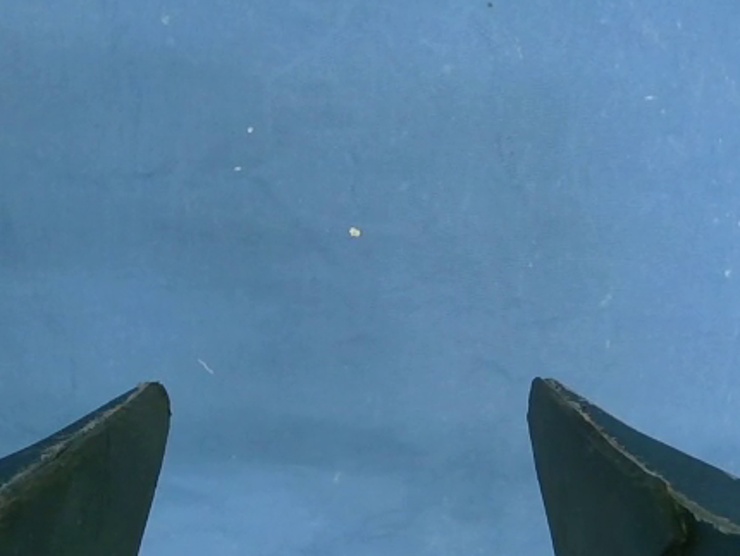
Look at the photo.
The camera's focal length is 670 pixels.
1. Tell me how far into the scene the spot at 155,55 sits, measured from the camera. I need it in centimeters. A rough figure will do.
About 21 cm.
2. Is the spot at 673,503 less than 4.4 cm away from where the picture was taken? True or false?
false
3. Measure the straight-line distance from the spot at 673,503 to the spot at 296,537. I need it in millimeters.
approx 209 mm
